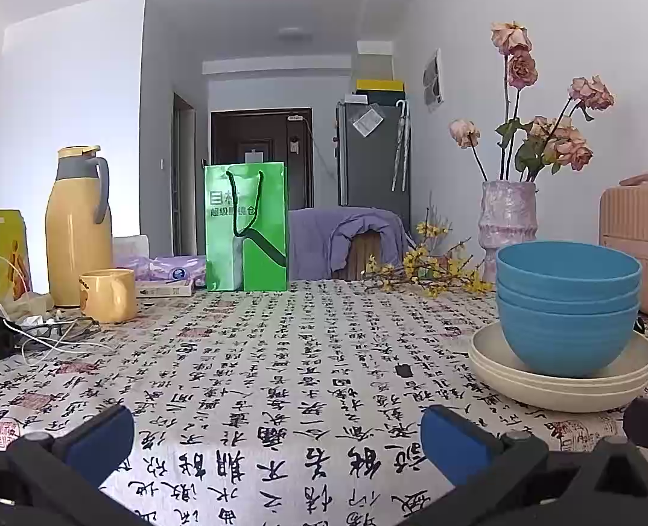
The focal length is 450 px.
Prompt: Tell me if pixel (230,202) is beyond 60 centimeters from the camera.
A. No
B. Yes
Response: B.

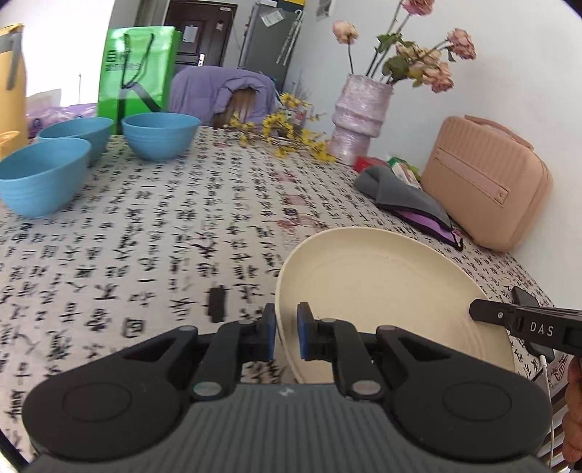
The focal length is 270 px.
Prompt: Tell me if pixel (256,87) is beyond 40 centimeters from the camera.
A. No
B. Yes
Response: B.

